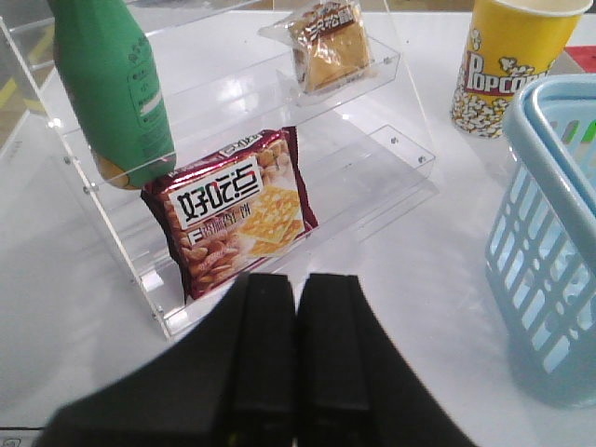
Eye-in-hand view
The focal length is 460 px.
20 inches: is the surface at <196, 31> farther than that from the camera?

Yep.

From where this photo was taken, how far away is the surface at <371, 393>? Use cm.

7.3 centimeters from the camera.

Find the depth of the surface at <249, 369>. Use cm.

Approximately 7.9 centimeters.

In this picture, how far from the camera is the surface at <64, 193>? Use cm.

About 52.7 centimeters.

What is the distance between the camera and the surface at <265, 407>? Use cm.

I'd estimate 7.0 centimeters.

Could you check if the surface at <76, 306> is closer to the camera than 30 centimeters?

Nope.

